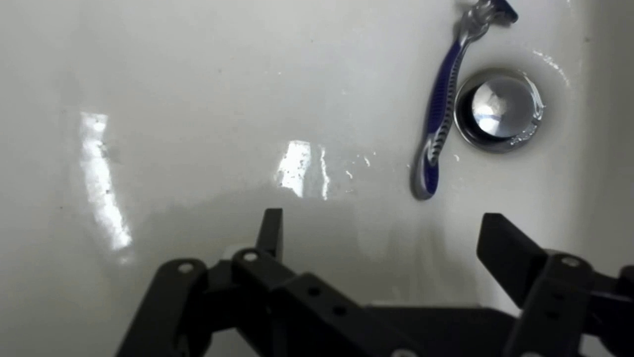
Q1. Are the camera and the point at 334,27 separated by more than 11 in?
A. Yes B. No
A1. B

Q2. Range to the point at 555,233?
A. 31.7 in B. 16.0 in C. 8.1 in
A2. C

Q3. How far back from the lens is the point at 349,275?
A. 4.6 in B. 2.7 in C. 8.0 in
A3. C

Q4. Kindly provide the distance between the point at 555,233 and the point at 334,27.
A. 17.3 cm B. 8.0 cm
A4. A

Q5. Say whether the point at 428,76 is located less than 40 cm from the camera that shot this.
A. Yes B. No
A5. A

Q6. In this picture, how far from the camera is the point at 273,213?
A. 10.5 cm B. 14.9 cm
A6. B

